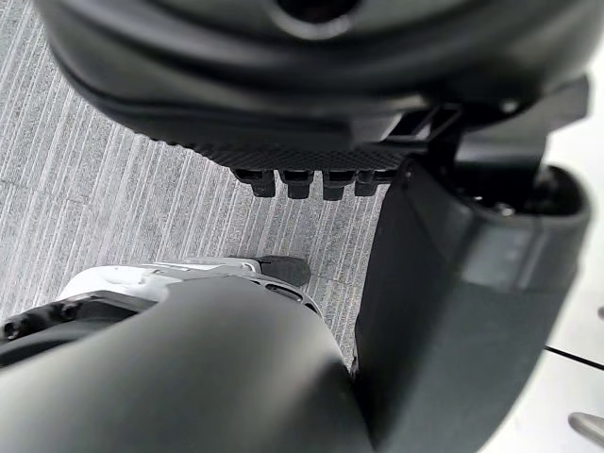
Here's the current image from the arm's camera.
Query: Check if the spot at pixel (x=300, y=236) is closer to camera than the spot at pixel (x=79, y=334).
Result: Nope
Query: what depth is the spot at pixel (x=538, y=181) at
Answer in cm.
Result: 4.7
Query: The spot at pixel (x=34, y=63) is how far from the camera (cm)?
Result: 58.3
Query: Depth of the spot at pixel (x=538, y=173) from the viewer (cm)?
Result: 4.7
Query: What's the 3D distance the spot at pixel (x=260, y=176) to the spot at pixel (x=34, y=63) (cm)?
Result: 84.5
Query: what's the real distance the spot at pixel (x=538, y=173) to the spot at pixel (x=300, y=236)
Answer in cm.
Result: 58.4
